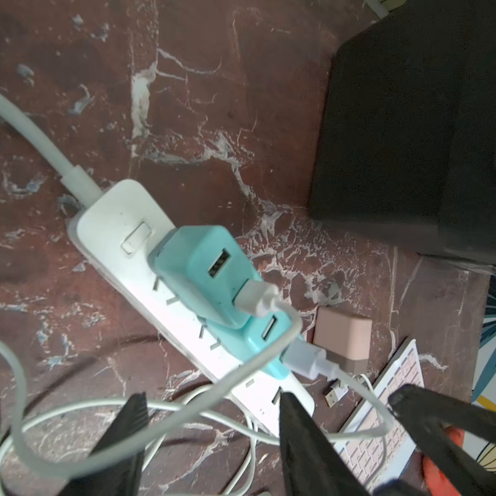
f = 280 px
Question: Of the two ends of the x-interval covering the loose USB plug and the white power strip, which, left or right, is set by the loose USB plug?
Answer: right

Question: If a robot misplaced the white power strip onto the loose USB plug's location, which direction in the image fixes it, right or left?
Answer: left

Question: If this photo were rotated 90 degrees clockwise, would the pink adapter end up nearer the top or bottom?
Answer: bottom

Question: Answer false or true: in the wrist camera view, the gripper is to the left of the pink adapter.
Answer: true

